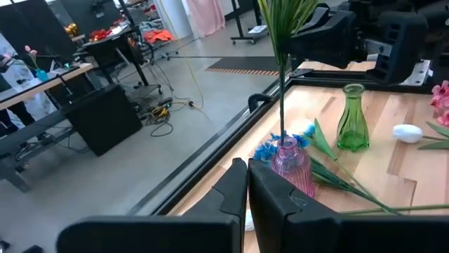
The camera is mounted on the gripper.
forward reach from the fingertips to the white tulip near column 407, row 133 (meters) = 0.29
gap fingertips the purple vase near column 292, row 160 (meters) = 0.25
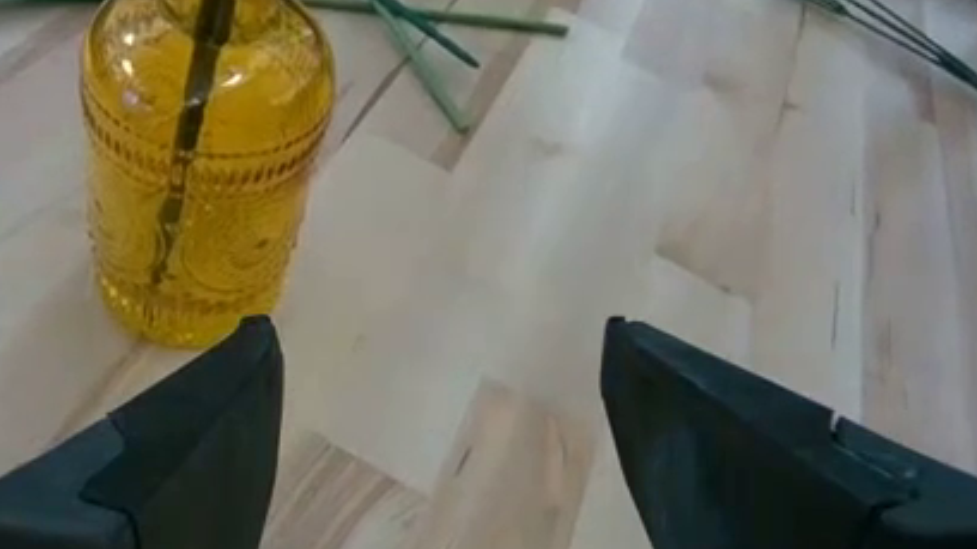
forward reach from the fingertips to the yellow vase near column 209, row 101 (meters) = 0.08
